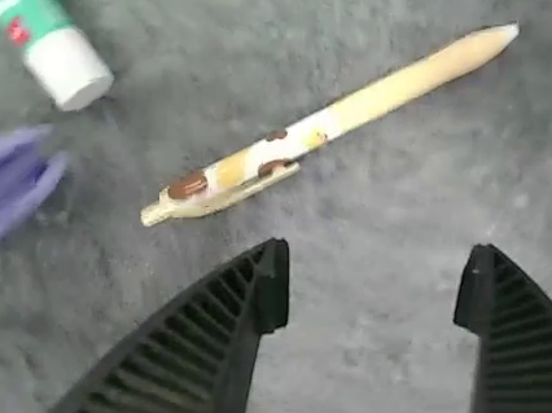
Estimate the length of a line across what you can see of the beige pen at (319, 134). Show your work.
Real span ≈ 14.6 cm
Opposite edges: (144, 223), (517, 35)
Apparent span = √((517 - 144)² + (223 - 35)²) = 418 px
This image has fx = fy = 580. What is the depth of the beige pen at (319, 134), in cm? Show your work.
Distance from the camera = focal length × real span / apparent span = 580 × 14.6 / 418 = 20.3 cm
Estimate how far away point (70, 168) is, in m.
0.212
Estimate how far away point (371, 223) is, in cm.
20.4
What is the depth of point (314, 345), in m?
0.209
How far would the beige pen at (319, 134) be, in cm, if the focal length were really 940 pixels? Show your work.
Distance from the camera = focal length × real span / apparent span = 940 × 14.6 / 418 = 32.8 cm
